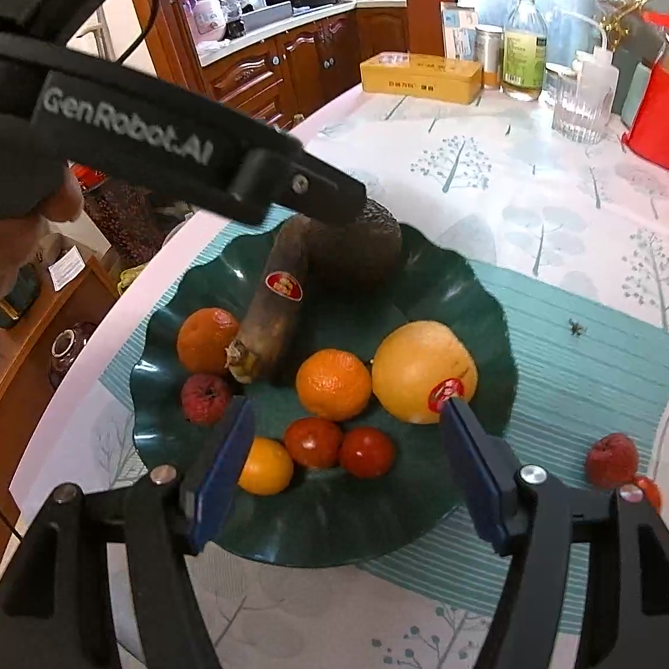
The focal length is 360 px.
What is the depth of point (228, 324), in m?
0.21
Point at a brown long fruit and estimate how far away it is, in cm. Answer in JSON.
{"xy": [268, 326], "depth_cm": 19.5}
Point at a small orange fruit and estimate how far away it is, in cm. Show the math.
Location: (334, 382)
Opposite edges: (297, 374), (370, 395)
Size in pixels = √((370 − 297)² + (395 − 374)²) = 76 px
Real size ≈ 3.9 cm
Distance from the camera = focal length × real size ÷ size in pixels = 360 × 3.9 ÷ 76 = 18.5 cm
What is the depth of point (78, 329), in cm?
84.6
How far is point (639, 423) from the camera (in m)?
0.17
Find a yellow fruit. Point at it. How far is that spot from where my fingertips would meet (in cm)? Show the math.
Where the fingertips would meet: pixel (350, 407), depth ≈ 12.9 cm
Yellow fruit: pixel (422, 364), depth ≈ 16.6 cm
Forward = object depth − fingertip depth = 16.6 − 12.9 = 3.7 cm
Right of the fingertips ≈ 3.4 cm
Down from the fingertips ≈ -1.0 cm
Straight-line distance = √(forward² + right² + down²) = √(3.7² + 3.4² + (-1.0)²) = 5.1 cm
